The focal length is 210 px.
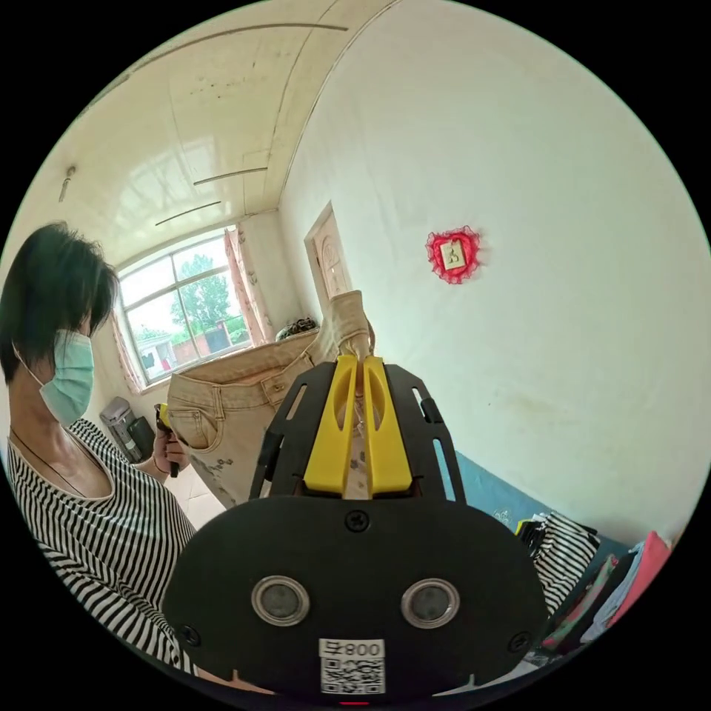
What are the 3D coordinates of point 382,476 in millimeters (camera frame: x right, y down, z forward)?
(9, 37, 62)

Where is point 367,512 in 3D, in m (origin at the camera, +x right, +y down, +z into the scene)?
(0.003, 0.039, 0.047)

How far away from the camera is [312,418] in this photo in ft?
0.26

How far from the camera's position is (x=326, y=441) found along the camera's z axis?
0.07 m

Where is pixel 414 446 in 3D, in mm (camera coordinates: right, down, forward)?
(22, 30, 70)

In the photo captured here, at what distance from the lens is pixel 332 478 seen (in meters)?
0.06

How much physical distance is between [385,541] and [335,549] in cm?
1.2

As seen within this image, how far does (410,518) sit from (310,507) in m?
0.03

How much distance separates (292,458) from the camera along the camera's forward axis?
6.5 cm

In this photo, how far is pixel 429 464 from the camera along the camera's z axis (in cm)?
6.4

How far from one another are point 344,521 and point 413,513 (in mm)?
18

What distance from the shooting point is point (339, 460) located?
0.218 feet

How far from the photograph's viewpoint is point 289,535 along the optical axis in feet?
0.13

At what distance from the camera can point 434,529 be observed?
42 millimetres

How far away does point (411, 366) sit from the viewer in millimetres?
808
